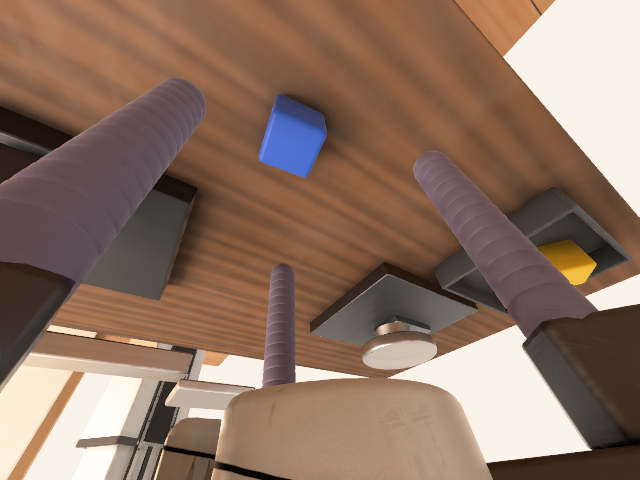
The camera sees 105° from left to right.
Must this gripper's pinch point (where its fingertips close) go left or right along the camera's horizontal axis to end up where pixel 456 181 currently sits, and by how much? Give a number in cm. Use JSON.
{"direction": "right", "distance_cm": 6.4}

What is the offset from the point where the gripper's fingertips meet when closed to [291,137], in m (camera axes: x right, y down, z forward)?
(-0.007, -0.029, -0.002)

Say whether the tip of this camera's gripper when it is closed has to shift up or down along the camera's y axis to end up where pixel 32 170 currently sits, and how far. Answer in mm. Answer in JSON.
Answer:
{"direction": "down", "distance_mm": 16}

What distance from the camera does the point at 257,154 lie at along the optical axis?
17.6cm

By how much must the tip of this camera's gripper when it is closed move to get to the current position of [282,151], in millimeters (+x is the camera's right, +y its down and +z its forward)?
(-13, -23, 4)

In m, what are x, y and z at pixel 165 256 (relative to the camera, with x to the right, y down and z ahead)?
(-0.135, 0.014, 0.215)

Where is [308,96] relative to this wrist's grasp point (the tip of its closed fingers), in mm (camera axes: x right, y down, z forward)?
(2, -60, 13)

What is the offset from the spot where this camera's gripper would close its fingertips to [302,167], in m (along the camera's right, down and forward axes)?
(-0.002, -0.016, 0.011)

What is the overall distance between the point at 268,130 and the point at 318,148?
0.095 ft

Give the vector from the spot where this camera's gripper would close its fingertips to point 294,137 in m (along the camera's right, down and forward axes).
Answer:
(-0.006, -0.029, -0.002)

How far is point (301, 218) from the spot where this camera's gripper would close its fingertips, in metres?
0.082

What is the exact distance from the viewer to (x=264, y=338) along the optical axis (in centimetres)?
39.2

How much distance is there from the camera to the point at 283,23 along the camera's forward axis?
126 millimetres

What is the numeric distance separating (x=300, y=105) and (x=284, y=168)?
0.039 meters

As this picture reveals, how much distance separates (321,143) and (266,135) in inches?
1.21

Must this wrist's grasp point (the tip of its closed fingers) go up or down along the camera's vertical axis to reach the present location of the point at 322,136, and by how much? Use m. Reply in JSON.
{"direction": "up", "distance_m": 0.030}

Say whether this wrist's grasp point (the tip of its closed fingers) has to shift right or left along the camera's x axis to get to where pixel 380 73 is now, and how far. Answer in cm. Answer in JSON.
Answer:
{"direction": "right", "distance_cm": 4.4}

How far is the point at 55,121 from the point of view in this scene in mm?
155

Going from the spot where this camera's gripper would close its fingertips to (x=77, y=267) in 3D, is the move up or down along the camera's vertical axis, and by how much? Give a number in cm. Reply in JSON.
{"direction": "down", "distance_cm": 3.2}

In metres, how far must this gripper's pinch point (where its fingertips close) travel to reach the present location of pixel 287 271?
0.059
